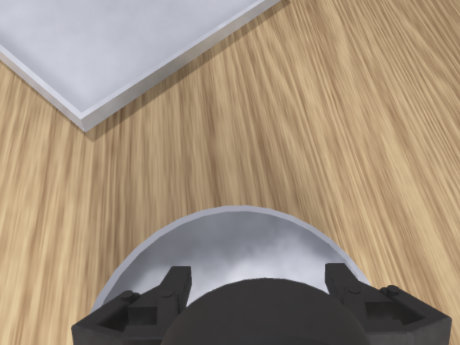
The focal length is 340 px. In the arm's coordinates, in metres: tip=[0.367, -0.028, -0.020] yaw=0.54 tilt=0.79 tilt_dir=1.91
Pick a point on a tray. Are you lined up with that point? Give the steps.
Tray: pixel (119, 30)
Going straight down, the gripper lands at: (244, 288)
Offset right in the image ≈ -0.098 m
Offset up in the image ≈ 0.189 m
Image right, in the arm's axes = (cos(yaw), sin(yaw)) = (cos(0.54), sin(0.54)) = (0.858, 0.514)
Image up, in the arm's axes = (-sin(yaw), cos(yaw)) = (-0.514, 0.858)
Move = offset right × image right + offset up × image up = -0.098 × (0.858, 0.514) + 0.189 × (-0.514, 0.858) = (-0.181, 0.112) m
Goal = tip + move = (0.367, -0.028) + (-0.181, 0.112) = (0.186, 0.084) m
Distance to move = √((-0.181)² + 0.112²) = 0.213 m
Lined up (within 0.02 m)? 0.213 ≥ 0.02, so no
